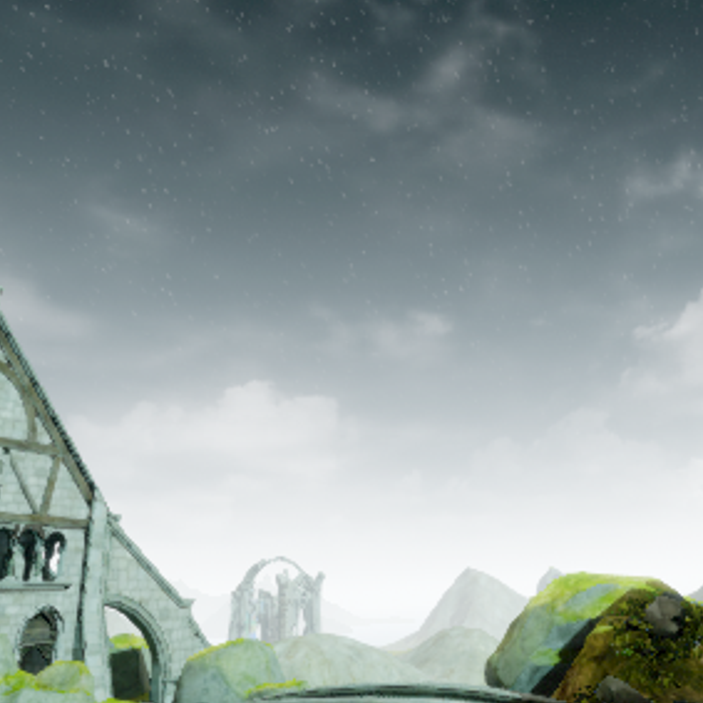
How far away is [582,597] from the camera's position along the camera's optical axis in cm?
2501

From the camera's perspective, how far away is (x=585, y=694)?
1967cm

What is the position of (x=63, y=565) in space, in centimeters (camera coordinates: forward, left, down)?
(2990, 927, 725)

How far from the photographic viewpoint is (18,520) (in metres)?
28.7

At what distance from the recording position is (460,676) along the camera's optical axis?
65.7m

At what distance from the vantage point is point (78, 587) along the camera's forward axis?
99.3 feet

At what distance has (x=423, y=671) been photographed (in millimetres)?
67710

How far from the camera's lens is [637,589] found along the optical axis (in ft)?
81.4

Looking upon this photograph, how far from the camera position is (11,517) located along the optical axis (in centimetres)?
2845

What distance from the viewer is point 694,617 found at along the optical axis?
2277 centimetres
